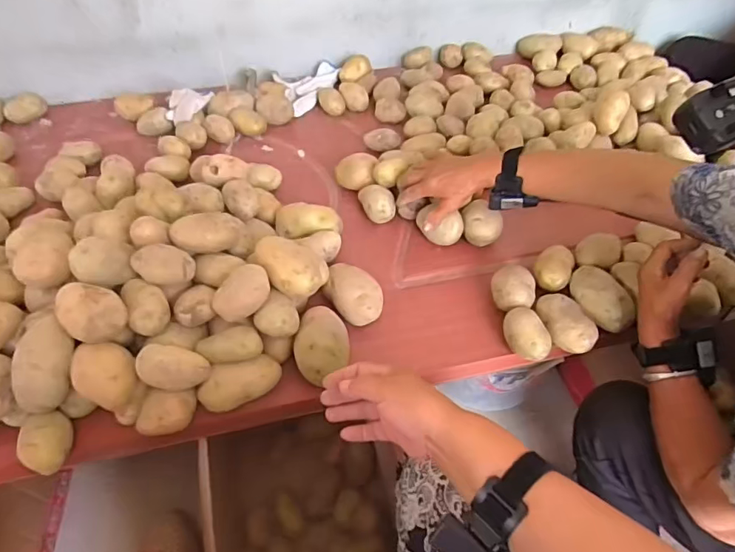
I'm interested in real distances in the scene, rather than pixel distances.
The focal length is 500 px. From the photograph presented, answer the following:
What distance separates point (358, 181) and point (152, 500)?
68.5 centimetres

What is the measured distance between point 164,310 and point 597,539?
47.6 cm

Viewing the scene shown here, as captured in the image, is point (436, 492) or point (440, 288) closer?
point (436, 492)

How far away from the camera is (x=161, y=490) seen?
0.920 meters

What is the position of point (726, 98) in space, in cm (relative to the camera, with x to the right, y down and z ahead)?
(30.1, -14.8, 42.1)

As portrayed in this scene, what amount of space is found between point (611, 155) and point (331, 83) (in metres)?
0.599

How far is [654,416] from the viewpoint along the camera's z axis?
1.915 feet

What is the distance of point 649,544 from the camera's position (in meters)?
0.336

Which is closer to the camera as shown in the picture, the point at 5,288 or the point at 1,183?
the point at 5,288

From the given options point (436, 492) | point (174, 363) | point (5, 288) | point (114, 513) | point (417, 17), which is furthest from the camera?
point (417, 17)

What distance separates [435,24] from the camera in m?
1.084

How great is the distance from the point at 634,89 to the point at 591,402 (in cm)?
61.5

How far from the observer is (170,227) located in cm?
63.3

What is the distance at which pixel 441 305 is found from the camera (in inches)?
27.80

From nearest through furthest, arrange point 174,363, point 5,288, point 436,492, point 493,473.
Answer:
point 493,473, point 436,492, point 174,363, point 5,288

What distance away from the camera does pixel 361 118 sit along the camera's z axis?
39.51 inches

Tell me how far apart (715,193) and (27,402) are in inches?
30.83

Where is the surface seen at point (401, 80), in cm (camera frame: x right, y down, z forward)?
(7.4, -42.2, 108.4)

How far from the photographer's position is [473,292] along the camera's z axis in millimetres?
720

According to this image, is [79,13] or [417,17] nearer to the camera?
[79,13]

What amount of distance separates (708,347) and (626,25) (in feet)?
3.072

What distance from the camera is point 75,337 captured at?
539 millimetres

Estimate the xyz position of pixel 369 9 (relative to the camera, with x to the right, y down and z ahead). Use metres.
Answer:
(0.004, -0.548, 1.031)
